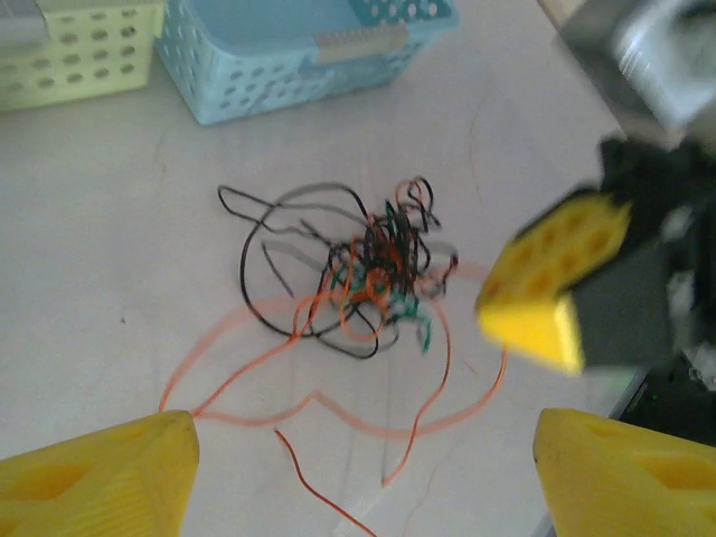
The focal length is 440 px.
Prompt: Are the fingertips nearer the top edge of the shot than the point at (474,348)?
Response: No.

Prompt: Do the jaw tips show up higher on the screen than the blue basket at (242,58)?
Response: No.

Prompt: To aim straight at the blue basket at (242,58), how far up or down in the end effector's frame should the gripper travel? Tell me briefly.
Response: Looks like 7.2 cm up.

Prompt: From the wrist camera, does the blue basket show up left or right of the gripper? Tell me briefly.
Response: Looks like left.

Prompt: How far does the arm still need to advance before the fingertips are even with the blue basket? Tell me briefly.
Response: Close to 19.0 cm.

